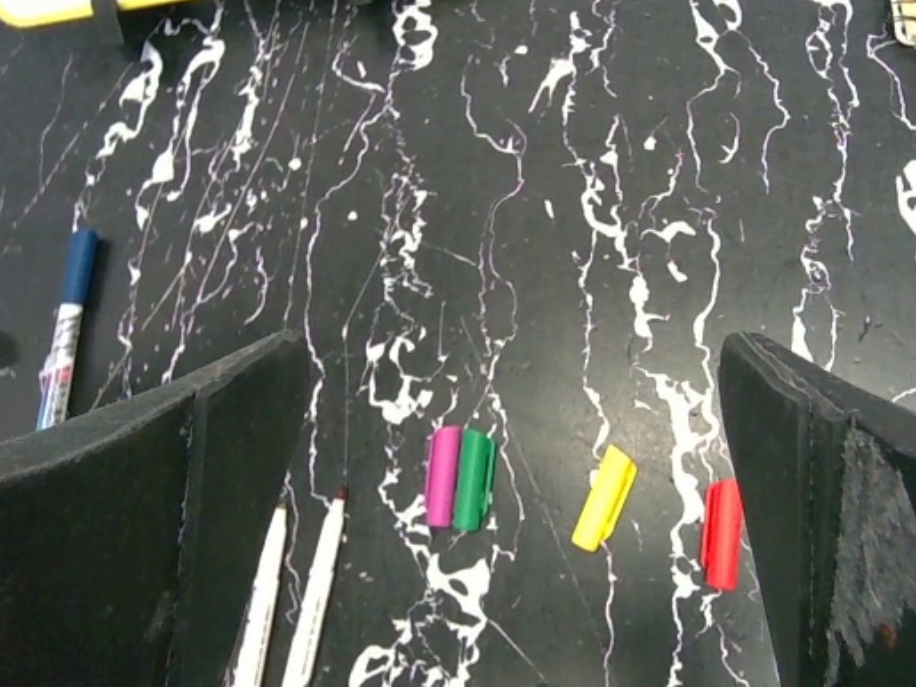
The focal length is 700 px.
> Find: distance between gripper tips and the white pen @ (313,606). Report lengths in inches.
The gap between the jaw tips and the white pen @ (313,606) is about 8 inches.
> In the direction the fingers point, how far is the blue-capped pen @ (57,371) ahead of the jaws? Report lengths in inches.
The along-axis distance from the fingertips to the blue-capped pen @ (57,371) works out to 4 inches.
> How far the fingers are from the yellow cap @ (618,472)? Report lengths in inches.
Straight-line range from the fingertips to the yellow cap @ (618,472): 6 inches.
> Camera view: the purple cap @ (449,438) left or right of the gripper?
Horizontally, the purple cap @ (449,438) is offset from the gripper to the left.
> how much distance between gripper fingers and the red cap @ (724,509)
Report lengths in inches.
The gap between the jaw tips and the red cap @ (724,509) is about 7 inches.
> find the forward offset of the purple cap @ (449,438) from the fingertips along the tool axis
Report lengths in inches.
In the pointing direction, the distance still to close between the jaws and the purple cap @ (449,438) is 2 inches.
> distance left right from fingers to the blue-capped pen @ (57,371)? Report lengths in inches.
The left/right displacement of the blue-capped pen @ (57,371) relative to the tool tip is 9 inches to the left.
